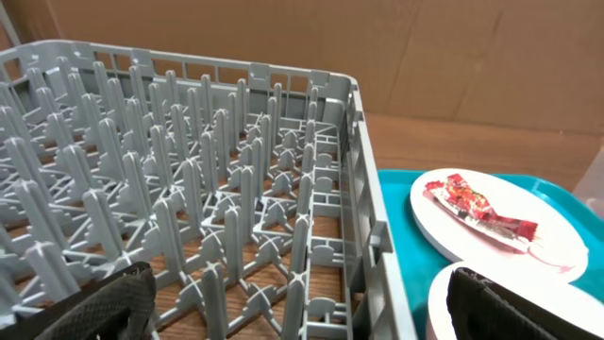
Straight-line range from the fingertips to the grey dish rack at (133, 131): thirty-seven centimetres.
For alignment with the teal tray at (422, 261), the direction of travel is right.
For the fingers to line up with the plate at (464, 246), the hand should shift eighteen centimetres to the right.
